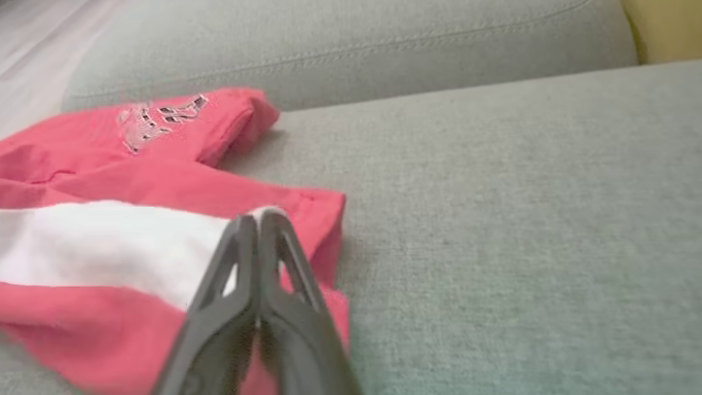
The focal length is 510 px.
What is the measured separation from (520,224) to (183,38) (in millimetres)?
408

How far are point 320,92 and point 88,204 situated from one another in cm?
29.9

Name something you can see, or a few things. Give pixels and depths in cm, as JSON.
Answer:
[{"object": "pale floor", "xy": [6, 57], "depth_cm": 175.4}]

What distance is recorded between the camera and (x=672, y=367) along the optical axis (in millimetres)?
144

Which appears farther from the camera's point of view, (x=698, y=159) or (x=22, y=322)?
(x=698, y=159)

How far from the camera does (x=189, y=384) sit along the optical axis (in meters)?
0.06

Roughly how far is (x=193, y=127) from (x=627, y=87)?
0.684 ft

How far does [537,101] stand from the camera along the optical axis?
0.26 metres

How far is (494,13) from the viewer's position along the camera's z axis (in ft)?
1.43

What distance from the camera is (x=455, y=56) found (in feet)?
1.42

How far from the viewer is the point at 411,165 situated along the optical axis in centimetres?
23.0

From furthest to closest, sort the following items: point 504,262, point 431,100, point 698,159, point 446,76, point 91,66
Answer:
point 91,66, point 446,76, point 431,100, point 698,159, point 504,262

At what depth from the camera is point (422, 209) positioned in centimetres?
20.5

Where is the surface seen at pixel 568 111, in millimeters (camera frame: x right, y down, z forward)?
(97, -39, 249)

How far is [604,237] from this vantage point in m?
0.18

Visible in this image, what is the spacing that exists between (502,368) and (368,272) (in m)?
0.05

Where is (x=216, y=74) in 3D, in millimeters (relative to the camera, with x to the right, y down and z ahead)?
(-126, -116, 461)
